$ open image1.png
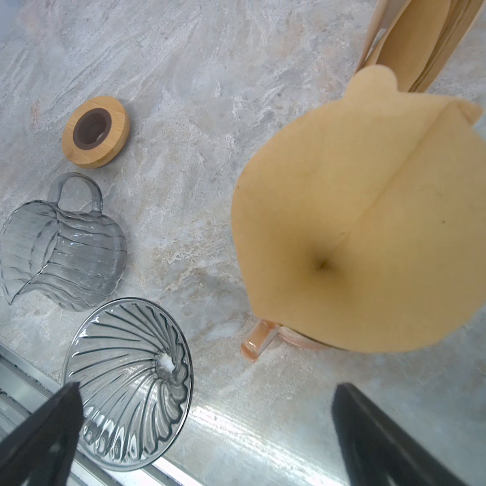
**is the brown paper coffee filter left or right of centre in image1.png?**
Right.

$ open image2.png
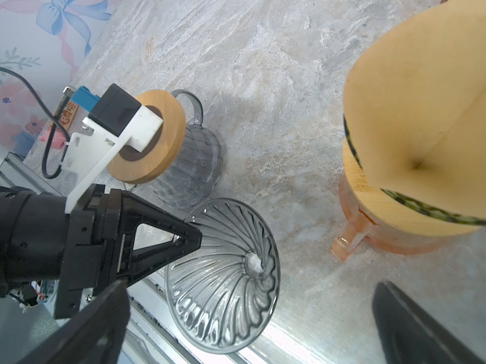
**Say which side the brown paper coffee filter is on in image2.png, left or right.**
Right.

